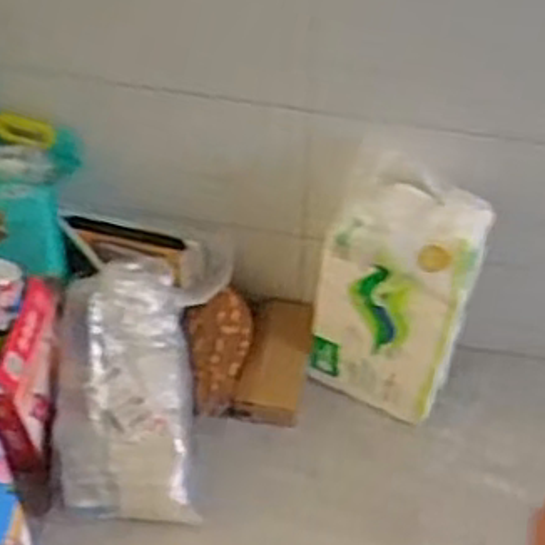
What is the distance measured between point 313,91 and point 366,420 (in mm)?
667

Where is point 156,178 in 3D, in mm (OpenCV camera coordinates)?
(-205, -165, 1803)

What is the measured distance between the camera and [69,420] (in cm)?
177.0

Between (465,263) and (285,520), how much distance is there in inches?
23.12

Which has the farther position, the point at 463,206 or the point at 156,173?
the point at 156,173

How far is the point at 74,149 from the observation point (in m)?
1.771

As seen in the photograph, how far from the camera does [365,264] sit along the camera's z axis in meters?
1.683

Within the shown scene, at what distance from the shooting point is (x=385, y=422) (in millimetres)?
1917

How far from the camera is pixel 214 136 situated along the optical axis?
1725 millimetres

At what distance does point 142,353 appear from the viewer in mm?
1788

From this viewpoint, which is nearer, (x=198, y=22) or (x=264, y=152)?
(x=198, y=22)

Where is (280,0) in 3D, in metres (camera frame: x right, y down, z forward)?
(0.013, -0.391, 1.484)

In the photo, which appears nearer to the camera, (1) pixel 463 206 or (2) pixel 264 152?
(1) pixel 463 206

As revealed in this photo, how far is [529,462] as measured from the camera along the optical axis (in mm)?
1854

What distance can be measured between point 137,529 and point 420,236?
2.394ft

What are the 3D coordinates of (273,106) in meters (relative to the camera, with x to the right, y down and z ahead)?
(0.003, -0.269, 1.653)

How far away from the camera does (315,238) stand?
6.132 feet

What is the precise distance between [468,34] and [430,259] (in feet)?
1.141

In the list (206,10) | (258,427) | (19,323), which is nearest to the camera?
(206,10)

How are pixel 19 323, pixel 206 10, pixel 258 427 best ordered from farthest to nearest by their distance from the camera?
pixel 258 427 → pixel 19 323 → pixel 206 10

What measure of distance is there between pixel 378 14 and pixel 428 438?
830 mm

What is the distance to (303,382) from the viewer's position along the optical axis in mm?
1958

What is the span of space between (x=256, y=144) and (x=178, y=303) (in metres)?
0.326
